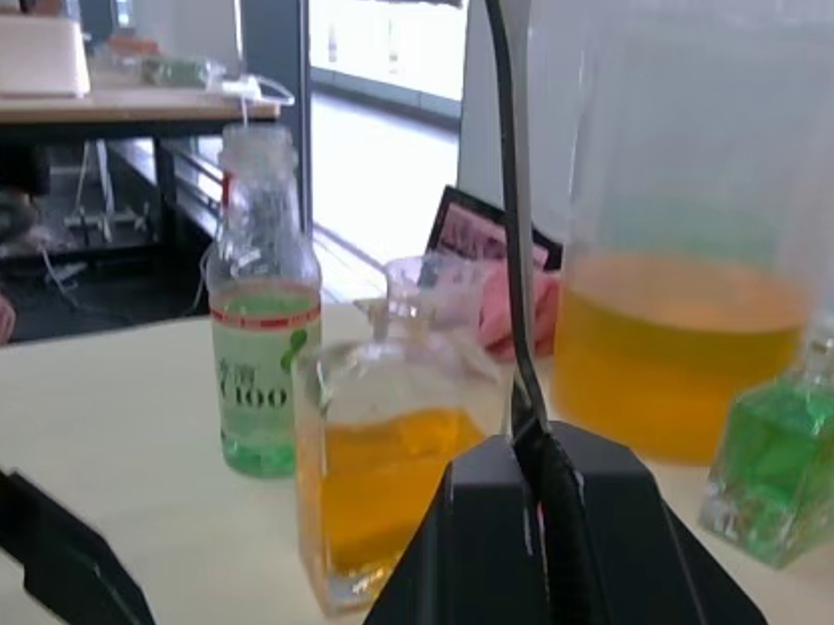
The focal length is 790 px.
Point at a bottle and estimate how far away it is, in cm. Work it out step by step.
Location: (263, 267)
Edges: (262, 125), (262, 475)
Apparent size = 475 - 125 = 350 px
True size ≈ 20.0 cm
Distance = focal length × true size / apparent size = 790 × 20.0 / 350 = 45.1 cm
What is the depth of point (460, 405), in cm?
37.4
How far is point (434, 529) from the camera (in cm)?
7.2
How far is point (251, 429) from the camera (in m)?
0.47
